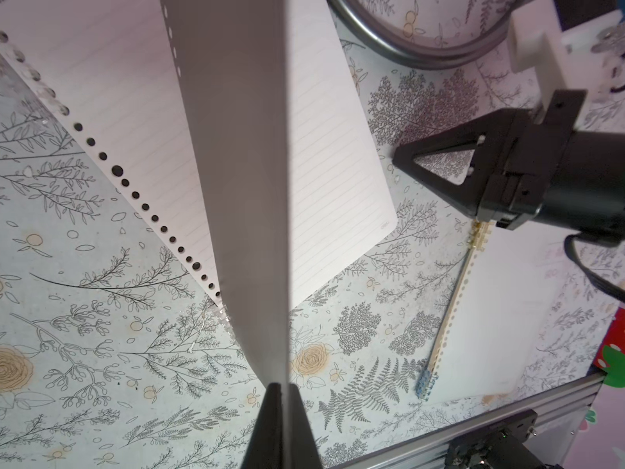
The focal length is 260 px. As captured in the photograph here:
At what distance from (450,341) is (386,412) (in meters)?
0.126

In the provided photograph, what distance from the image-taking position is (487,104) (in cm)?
27.5

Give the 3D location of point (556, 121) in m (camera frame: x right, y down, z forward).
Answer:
(0.144, -0.063, 0.173)

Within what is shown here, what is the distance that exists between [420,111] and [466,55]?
0.165ft

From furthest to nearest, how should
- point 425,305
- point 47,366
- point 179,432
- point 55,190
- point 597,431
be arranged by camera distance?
point 597,431, point 425,305, point 179,432, point 47,366, point 55,190

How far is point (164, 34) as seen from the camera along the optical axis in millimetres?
160

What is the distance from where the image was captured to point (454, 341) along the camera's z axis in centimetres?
36.8

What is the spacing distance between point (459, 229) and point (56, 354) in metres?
0.397

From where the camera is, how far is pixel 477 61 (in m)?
0.256

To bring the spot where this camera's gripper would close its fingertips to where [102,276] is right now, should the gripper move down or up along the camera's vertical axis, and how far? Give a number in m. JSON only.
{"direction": "up", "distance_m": 0.024}

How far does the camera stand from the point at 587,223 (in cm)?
17.0

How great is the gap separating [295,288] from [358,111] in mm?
156

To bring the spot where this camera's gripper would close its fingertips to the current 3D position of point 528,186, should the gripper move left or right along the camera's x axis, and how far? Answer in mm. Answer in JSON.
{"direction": "right", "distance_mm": 140}

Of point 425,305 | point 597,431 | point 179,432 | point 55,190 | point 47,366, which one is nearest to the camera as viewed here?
point 55,190

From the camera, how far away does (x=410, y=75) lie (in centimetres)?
23.5

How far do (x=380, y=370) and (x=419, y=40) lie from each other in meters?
0.326

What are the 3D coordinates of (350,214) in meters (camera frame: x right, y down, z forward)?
(0.034, -0.017, 0.250)

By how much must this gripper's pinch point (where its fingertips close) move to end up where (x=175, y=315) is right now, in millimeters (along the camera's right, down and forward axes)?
(-108, 11, 118)

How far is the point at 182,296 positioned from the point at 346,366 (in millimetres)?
203

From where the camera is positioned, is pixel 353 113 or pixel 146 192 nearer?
pixel 146 192

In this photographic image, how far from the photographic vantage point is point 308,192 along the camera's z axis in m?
0.227

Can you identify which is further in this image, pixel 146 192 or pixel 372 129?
pixel 372 129

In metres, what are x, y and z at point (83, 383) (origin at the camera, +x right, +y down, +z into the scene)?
(-0.190, 0.115, 0.196)

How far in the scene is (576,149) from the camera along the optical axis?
0.170m

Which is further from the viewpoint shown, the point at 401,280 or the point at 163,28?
the point at 401,280

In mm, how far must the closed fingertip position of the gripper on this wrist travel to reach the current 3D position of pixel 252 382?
197

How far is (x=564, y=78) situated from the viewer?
174 millimetres
